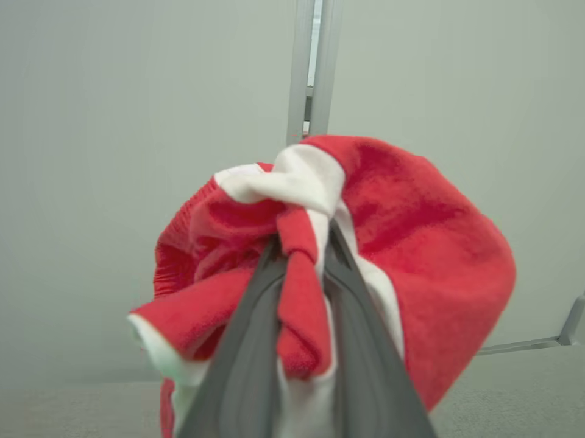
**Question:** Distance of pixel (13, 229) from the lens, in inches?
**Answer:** 20.9 in

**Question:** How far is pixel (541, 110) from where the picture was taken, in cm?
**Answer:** 67.7 cm

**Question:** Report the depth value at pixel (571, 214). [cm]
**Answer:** 81.3 cm

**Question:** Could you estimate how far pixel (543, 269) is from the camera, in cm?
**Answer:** 86.6 cm

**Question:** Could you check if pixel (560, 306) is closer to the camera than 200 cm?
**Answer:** yes

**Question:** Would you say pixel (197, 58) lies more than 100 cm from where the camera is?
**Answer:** no

